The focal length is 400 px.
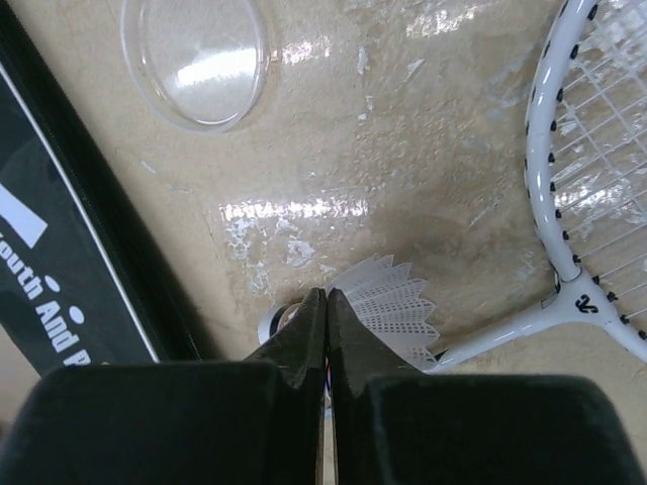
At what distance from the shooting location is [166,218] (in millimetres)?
208

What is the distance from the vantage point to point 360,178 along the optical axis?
16.1cm

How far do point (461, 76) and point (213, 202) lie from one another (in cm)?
12.3

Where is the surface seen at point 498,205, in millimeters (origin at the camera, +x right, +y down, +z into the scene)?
(62, -16, 146)

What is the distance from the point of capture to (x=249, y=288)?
209mm

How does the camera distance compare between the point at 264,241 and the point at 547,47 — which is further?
the point at 264,241

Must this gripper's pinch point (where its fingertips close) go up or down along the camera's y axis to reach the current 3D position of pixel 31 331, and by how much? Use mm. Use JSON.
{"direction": "down", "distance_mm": 37}

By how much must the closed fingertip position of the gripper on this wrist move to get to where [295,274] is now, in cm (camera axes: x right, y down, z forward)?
(-1.6, -0.5, 4.5)

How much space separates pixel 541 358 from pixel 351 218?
100 mm

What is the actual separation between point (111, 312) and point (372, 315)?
0.503 ft

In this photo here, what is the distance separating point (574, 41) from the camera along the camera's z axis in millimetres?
109

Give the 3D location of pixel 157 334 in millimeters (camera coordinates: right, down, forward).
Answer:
(-92, 45, 208)

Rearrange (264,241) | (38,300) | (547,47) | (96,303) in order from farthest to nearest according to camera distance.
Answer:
(38,300) > (96,303) > (264,241) > (547,47)

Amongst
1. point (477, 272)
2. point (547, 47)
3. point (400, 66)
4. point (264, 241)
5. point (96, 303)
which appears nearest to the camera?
point (547, 47)

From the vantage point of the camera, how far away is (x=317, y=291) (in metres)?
0.139

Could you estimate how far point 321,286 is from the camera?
192 millimetres

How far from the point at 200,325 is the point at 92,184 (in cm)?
9.6

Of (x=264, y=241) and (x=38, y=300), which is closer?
(x=264, y=241)

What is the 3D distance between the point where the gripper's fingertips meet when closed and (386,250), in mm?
37

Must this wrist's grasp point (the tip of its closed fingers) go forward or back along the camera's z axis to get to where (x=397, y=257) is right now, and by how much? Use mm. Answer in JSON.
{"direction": "forward", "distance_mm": 21}

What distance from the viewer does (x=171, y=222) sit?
209 mm

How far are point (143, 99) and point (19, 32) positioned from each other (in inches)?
2.68

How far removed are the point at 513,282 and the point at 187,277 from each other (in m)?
0.166

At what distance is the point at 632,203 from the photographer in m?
0.129

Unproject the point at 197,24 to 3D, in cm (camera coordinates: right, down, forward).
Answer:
(-5.4, -9.0, 15.8)

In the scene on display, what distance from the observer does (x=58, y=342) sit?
0.836 feet
